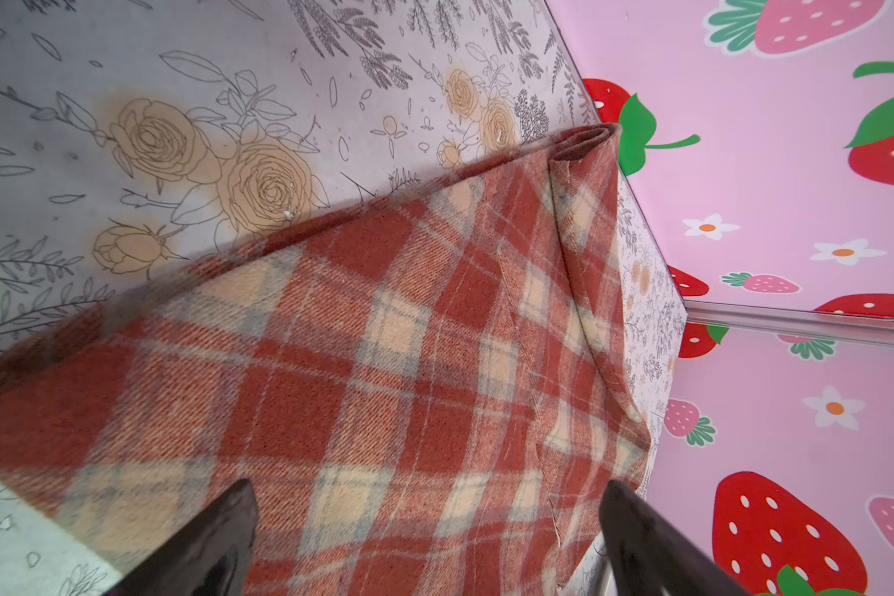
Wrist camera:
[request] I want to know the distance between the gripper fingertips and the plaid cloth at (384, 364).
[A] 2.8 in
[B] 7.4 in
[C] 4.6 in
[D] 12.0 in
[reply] [C] 4.6 in
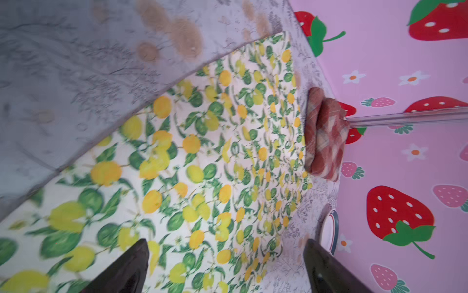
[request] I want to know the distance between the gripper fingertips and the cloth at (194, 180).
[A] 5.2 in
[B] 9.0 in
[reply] [A] 5.2 in
